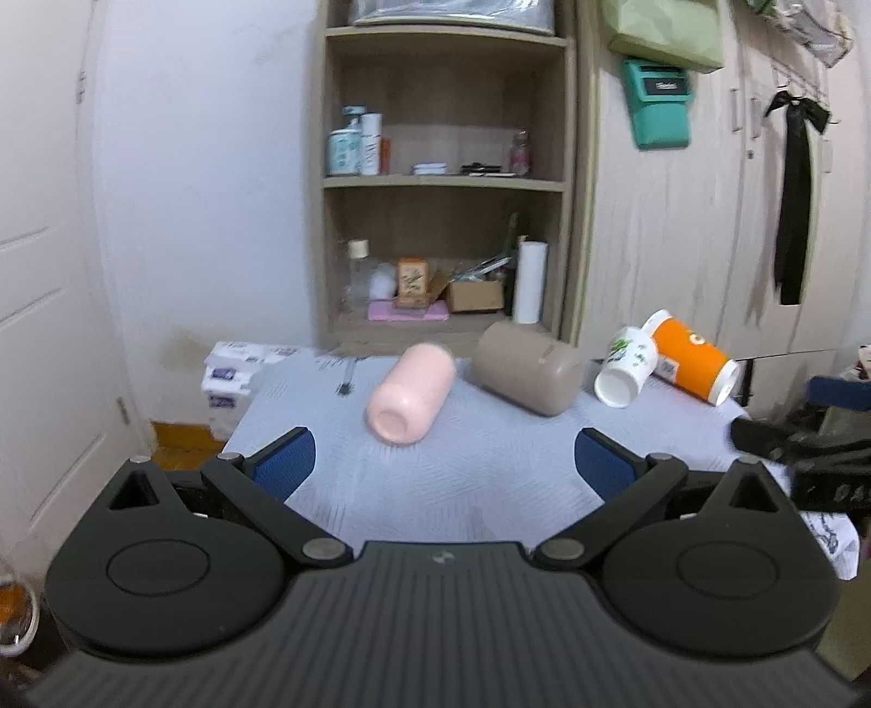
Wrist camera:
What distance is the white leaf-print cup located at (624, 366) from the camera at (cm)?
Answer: 40.4 centimetres
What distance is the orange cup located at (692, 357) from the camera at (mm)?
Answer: 431 millimetres
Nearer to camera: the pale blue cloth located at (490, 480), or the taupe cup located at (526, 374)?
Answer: the pale blue cloth
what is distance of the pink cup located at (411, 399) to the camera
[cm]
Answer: 34.2 centimetres
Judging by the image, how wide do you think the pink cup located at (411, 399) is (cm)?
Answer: 5.9 centimetres
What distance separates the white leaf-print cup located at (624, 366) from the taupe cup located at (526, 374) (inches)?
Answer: 4.5 inches
